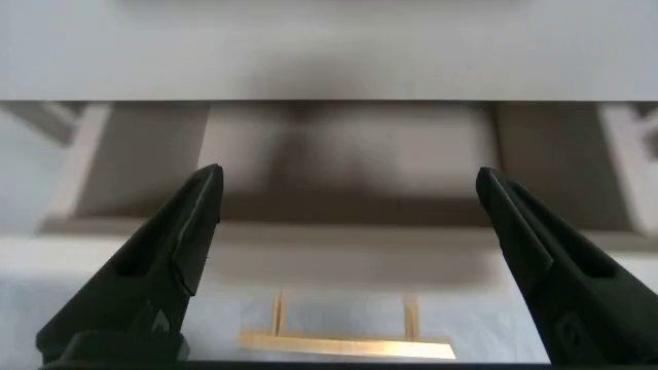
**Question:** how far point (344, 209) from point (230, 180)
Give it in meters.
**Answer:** 0.131

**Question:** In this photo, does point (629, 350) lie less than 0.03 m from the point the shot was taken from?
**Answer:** no

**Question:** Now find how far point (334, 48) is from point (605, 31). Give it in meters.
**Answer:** 0.115

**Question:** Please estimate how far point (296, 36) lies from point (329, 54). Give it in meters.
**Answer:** 0.017

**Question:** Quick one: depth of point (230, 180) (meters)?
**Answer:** 0.376

